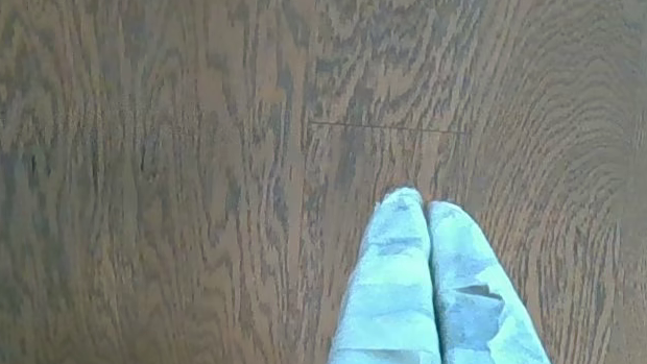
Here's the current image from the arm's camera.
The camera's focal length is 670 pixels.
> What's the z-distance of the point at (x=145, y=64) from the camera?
Depth: 57.3 centimetres.
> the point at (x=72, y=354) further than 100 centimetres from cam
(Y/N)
N
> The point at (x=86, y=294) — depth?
I'd say 57.4 centimetres.
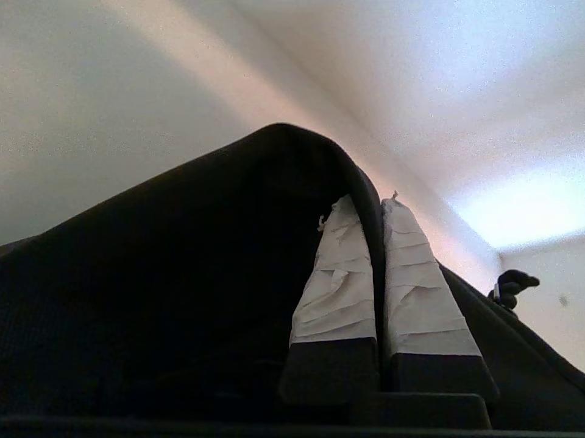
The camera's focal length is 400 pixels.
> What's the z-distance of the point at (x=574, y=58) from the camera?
Depth: 38.9 centimetres.
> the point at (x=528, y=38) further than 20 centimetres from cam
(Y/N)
Y
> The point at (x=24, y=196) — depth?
I'd say 25.7 centimetres.
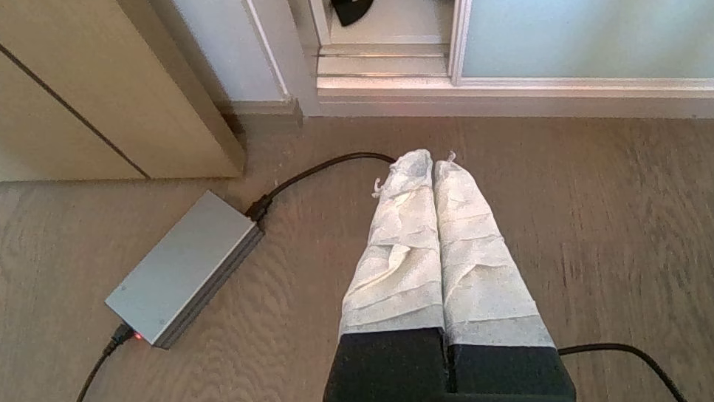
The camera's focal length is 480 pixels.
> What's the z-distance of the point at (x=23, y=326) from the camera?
Depth: 76.8 centimetres.
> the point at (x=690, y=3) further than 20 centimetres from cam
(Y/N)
Y
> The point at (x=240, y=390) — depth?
I'd say 69.4 centimetres.
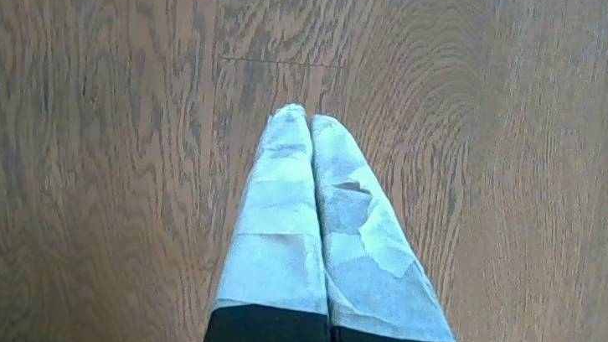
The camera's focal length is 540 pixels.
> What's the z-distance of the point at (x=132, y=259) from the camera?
Depth: 56.5 centimetres.
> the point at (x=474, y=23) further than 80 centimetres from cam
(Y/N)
N
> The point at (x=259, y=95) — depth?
I'd say 55.5 centimetres.
